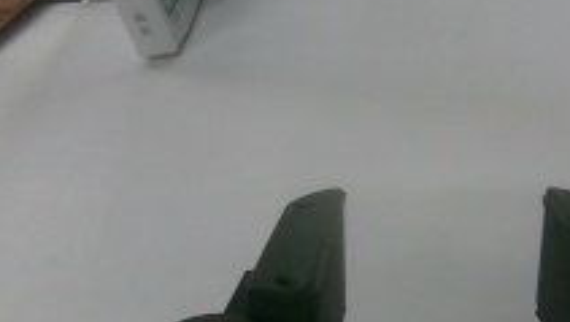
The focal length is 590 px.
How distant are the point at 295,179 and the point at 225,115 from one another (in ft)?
0.158

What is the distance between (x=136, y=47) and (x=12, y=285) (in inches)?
4.24

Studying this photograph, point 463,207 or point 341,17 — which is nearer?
point 463,207

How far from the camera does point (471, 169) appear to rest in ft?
0.579

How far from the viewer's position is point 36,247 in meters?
0.210

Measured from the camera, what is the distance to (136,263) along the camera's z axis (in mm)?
193

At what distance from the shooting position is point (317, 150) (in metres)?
0.202

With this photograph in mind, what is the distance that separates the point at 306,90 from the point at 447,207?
3.13 inches

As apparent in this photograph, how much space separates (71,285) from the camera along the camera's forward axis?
0.638ft

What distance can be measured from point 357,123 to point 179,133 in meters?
0.068

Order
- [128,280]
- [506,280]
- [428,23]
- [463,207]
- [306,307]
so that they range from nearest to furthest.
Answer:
[306,307] < [506,280] < [463,207] < [128,280] < [428,23]

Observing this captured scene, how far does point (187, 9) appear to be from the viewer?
10.59 inches

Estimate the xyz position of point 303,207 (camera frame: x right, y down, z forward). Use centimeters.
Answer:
(0.3, 0.8, 9.9)

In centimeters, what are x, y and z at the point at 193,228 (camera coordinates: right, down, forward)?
(-2.8, 2.2, 19.5)

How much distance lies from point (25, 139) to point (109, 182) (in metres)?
0.054

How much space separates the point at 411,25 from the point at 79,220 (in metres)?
0.143

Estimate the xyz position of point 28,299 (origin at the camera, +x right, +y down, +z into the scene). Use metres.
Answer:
(-0.078, 0.043, 0.196)

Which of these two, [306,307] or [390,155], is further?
[390,155]

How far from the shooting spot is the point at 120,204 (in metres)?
0.213

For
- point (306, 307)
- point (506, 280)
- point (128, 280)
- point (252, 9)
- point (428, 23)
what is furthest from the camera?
point (252, 9)

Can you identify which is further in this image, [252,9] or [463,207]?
[252,9]

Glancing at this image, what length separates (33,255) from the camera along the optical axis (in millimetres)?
208

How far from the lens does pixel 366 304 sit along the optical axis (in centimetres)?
15.6
